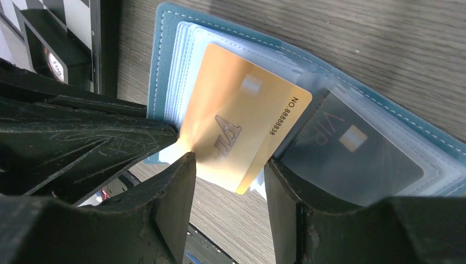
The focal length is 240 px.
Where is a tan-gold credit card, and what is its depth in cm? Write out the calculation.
Pixel: (247, 106)
Edge pixels: (189, 101), (277, 146)
Apparent span = √((277 − 189)² + (146 − 101)²) = 99 px
Real span ≈ 5.2 cm
Depth = focal length × real span / apparent span = 240 × 5.2 / 99 = 12.6 cm
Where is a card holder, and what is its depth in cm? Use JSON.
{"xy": [317, 71], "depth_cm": 10.9}
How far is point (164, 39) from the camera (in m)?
0.11
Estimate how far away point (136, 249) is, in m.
0.06
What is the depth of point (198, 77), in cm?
11.7
